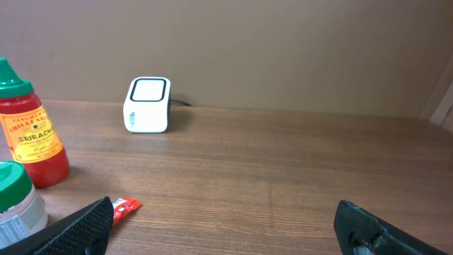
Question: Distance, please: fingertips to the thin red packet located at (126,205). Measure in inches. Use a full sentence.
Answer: The distance from the fingertips to the thin red packet located at (126,205) is 10.1 in.

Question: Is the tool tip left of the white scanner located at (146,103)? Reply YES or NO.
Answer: NO

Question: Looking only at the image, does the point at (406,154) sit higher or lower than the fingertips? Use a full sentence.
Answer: In the image, the point at (406,154) appears higher than the fingertips.

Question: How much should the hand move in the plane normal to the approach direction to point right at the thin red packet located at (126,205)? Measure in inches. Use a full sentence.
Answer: It's 5.2 in to the left and 5.9 in down in the gripper's frame.

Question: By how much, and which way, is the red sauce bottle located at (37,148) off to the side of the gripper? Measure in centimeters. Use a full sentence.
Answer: Relative to the jaws, the side-to-side position of the red sauce bottle located at (37,148) is 25.6 cm to the left.

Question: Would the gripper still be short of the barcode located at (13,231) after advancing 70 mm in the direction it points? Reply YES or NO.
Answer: YES

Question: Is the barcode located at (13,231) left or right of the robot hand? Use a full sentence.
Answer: With the gripper as reference, the barcode located at (13,231) sits to the left.

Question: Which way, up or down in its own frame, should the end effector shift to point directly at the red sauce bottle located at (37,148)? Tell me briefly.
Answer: Go down.

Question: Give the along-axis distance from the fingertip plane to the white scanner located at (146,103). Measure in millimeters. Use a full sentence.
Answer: The fingertips would draw level with the white scanner located at (146,103) after a forward move of 381 mm.

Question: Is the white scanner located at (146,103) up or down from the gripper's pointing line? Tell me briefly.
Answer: Shift down.

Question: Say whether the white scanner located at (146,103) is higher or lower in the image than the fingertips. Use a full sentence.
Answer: In the image, the white scanner located at (146,103) appears higher than the fingertips.

